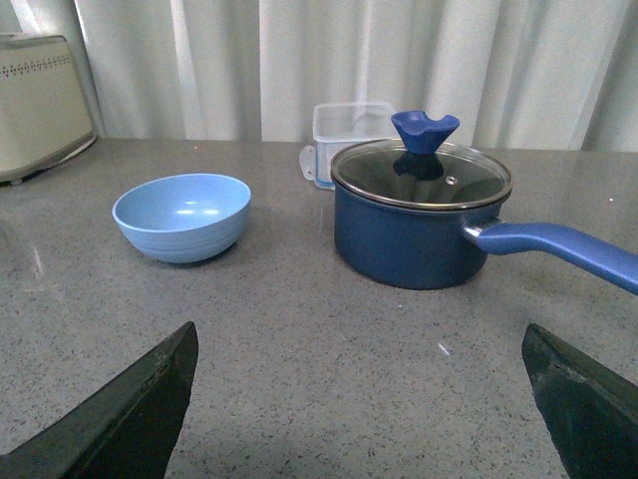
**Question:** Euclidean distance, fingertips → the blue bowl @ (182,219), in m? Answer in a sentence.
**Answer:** The gap from the gripper tips to the blue bowl @ (182,219) is around 0.393 metres.

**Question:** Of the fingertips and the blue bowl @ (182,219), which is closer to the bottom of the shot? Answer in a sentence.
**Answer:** The fingertips are closer to the bottom edge than the blue bowl @ (182,219).

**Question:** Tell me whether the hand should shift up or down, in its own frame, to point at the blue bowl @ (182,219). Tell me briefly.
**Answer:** Move down.

